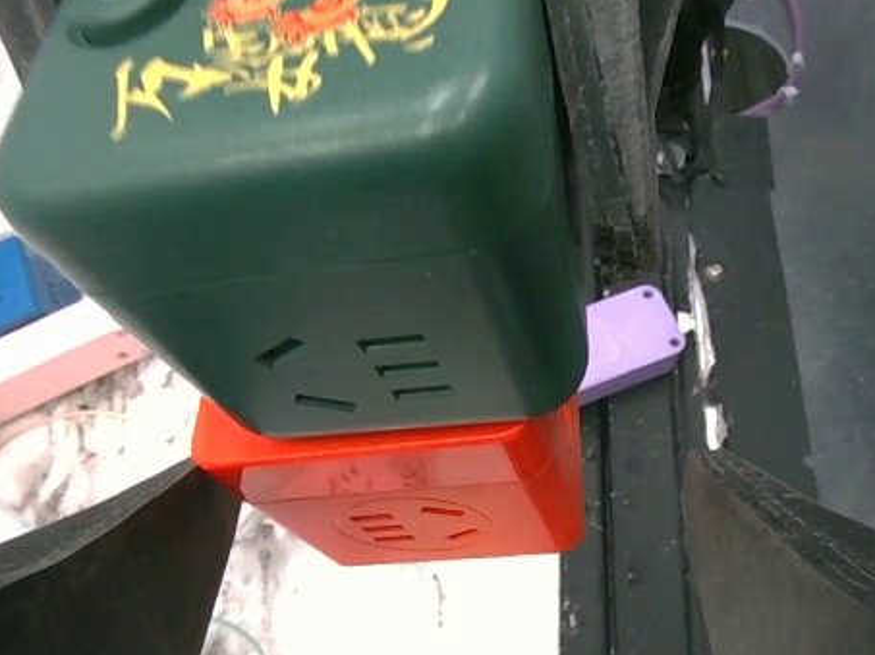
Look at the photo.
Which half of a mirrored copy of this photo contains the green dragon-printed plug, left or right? right
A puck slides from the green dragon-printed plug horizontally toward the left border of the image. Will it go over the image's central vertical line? no
